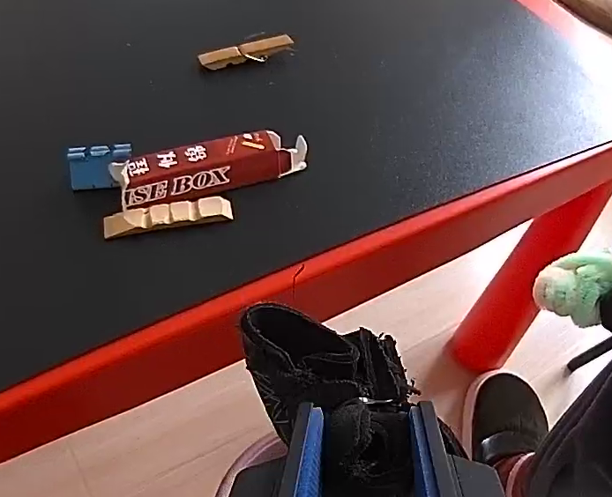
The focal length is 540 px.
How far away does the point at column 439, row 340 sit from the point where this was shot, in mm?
753 mm
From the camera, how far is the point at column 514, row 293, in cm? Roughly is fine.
60 cm
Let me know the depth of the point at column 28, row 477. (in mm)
577 mm
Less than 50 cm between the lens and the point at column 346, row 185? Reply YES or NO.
YES
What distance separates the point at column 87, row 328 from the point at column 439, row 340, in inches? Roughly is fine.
24 in
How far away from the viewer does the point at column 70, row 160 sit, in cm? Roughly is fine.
24 cm
